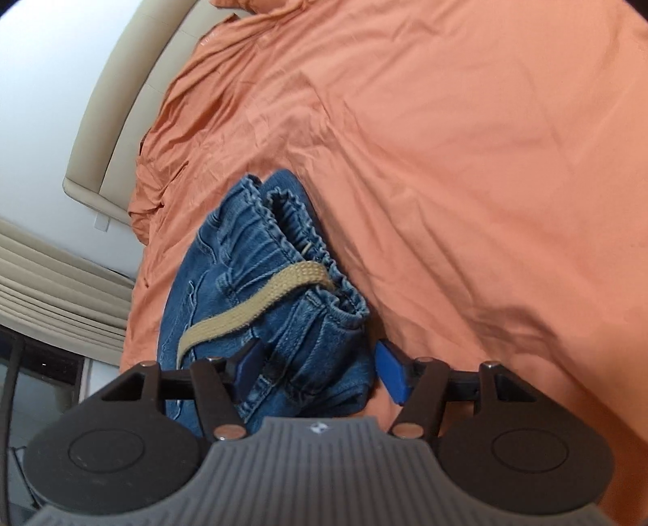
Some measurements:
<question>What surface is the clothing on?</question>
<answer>A bed with an orange sheet</answer>
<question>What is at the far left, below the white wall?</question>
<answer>It is a beige curtain or blind with folds.</answer>
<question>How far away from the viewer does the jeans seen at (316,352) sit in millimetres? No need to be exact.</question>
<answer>126 mm</answer>
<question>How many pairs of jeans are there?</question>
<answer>There is one pair of jeans.</answer>
